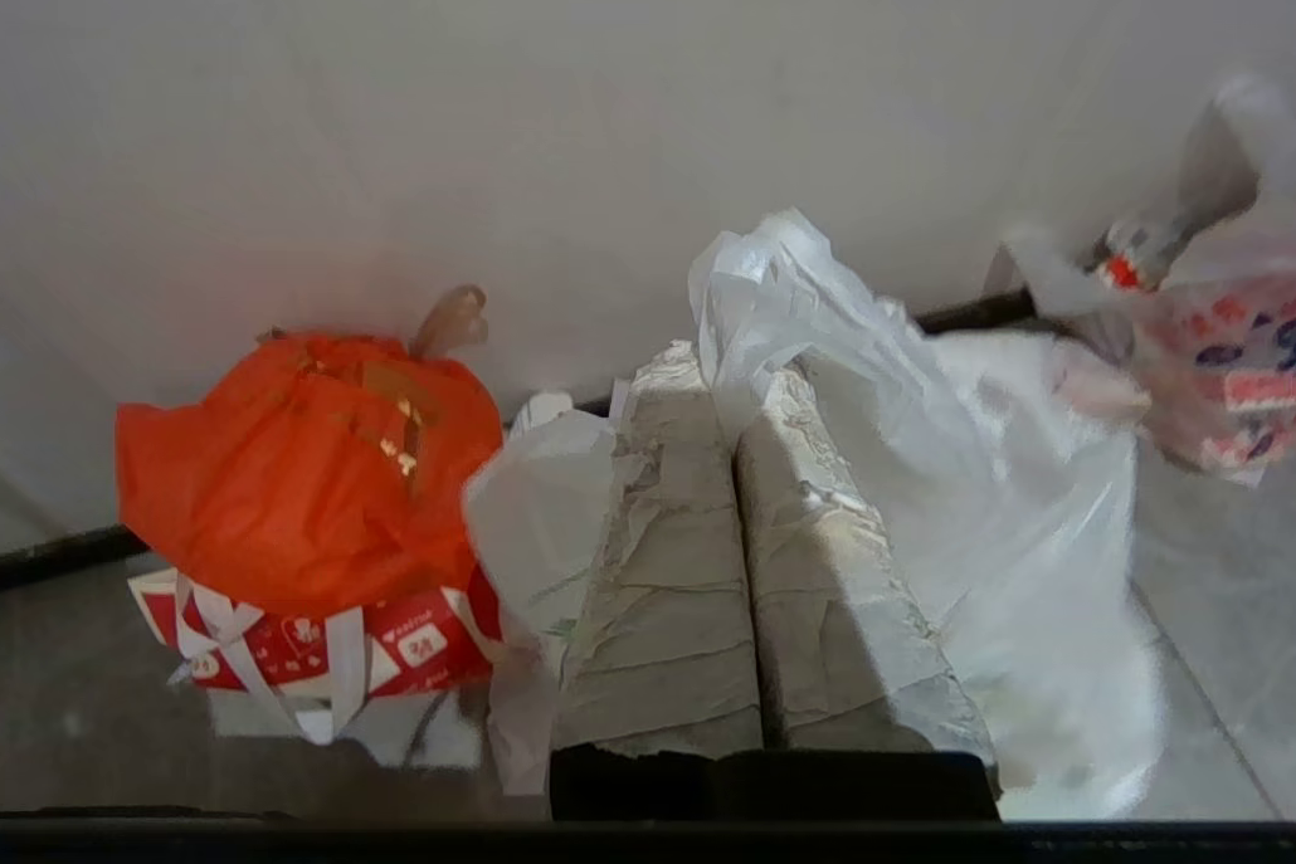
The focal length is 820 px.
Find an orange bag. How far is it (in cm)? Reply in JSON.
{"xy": [293, 478], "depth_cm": 50.2}
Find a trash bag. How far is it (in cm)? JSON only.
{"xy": [1295, 321], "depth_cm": 68.5}
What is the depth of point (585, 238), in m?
0.629
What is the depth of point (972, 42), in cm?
57.6
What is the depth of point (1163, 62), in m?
0.648
